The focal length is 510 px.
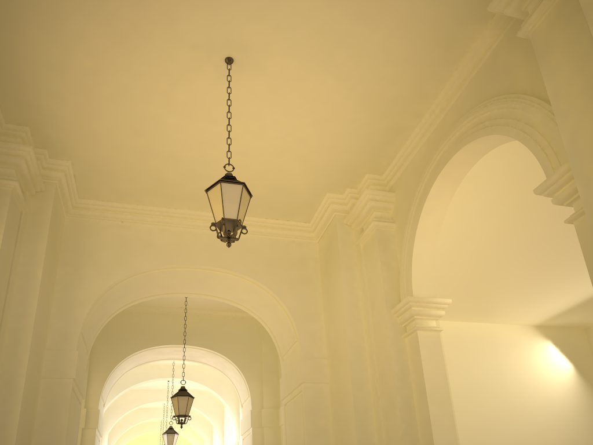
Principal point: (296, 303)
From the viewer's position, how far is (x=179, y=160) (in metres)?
7.73

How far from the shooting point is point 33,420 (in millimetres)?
7129

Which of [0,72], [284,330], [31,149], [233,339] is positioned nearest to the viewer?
[0,72]

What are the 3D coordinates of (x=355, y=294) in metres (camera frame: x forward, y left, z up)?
(8.32, -0.97, 0.15)

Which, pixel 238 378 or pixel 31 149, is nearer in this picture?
pixel 31 149

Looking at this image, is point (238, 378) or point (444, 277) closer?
point (444, 277)

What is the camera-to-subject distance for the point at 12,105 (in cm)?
656

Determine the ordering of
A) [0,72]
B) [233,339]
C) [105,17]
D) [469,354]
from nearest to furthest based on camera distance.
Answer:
[105,17]
[0,72]
[233,339]
[469,354]

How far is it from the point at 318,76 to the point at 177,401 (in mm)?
7008

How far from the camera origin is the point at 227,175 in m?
5.33

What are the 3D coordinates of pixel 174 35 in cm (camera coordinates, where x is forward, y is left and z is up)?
(572, 138, 303)

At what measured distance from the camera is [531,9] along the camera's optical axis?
16.0 feet

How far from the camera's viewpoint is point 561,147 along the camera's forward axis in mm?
4677

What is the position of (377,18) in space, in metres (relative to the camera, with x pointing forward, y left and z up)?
(5.66, -0.90, 3.18)

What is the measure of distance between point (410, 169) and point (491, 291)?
689cm

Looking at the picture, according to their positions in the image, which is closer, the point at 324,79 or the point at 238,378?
the point at 324,79

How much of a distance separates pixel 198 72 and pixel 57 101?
1.92 metres

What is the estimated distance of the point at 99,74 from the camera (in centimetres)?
617

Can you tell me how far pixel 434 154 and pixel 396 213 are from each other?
134 cm

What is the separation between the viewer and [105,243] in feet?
28.0

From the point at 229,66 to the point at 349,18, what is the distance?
1.52 meters

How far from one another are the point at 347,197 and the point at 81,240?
14.8ft

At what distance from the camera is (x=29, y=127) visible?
693 cm
